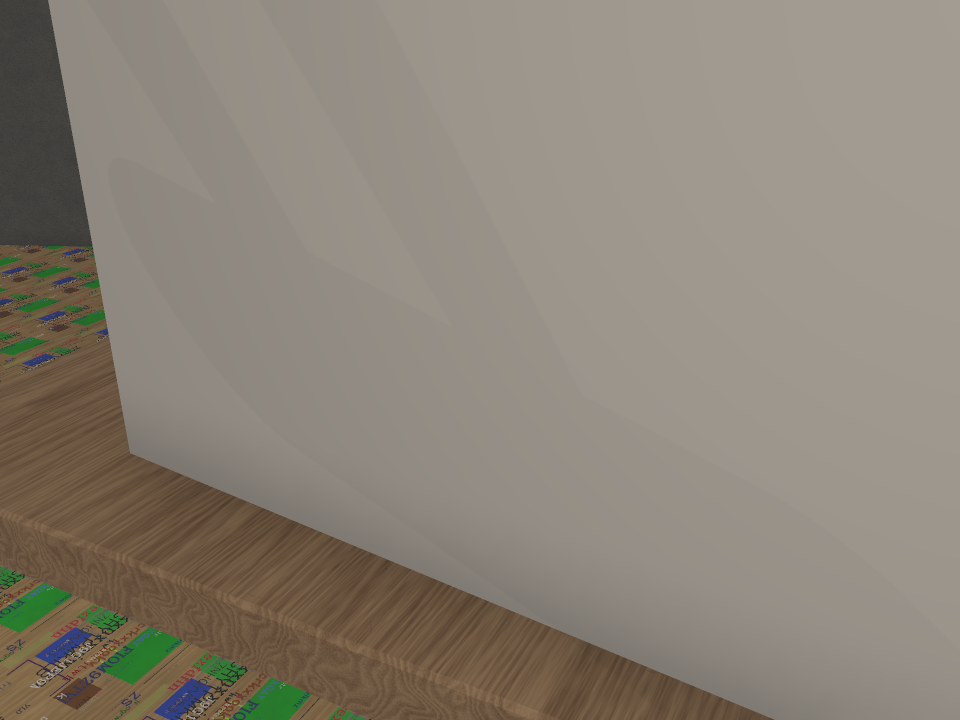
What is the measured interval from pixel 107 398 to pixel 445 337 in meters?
0.248

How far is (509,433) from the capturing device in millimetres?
275

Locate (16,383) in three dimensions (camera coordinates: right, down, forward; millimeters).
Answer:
(-239, 12, 465)

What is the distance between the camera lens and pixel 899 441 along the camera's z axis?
0.690 ft

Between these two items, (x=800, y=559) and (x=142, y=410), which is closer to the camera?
(x=800, y=559)

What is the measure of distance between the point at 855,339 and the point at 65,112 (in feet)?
10.944

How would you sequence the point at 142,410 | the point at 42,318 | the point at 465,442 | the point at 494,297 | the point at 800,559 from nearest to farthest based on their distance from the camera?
the point at 800,559 → the point at 494,297 → the point at 465,442 → the point at 142,410 → the point at 42,318

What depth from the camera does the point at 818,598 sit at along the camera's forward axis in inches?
9.30

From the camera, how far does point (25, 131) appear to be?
122.23 inches

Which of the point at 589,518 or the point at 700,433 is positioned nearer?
the point at 700,433

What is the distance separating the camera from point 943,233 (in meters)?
0.190

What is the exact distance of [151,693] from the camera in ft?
4.123

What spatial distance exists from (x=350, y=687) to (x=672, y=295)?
16.6 centimetres

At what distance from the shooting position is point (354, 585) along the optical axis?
31.3 cm

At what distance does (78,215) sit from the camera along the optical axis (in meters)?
3.214

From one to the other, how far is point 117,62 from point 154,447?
159 millimetres

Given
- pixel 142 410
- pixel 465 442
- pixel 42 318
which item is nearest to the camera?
pixel 465 442

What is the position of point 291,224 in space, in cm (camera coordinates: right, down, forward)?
(-6.2, -4.4, 29.5)

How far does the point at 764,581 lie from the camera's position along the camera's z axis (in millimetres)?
243

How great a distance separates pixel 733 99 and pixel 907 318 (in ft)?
0.205

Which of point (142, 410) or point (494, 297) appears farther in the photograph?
point (142, 410)

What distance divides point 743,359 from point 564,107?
0.078 m

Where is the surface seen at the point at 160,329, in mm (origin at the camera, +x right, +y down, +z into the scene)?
(-126, -12, 355)
